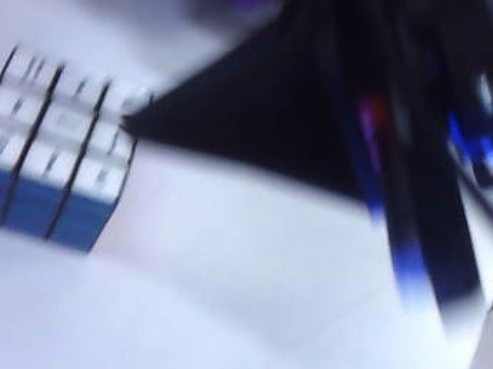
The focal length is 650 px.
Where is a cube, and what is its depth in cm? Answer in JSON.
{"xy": [49, 153], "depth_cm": 24.9}
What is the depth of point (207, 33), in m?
0.394
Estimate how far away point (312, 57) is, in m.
0.174
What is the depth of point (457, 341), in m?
0.376
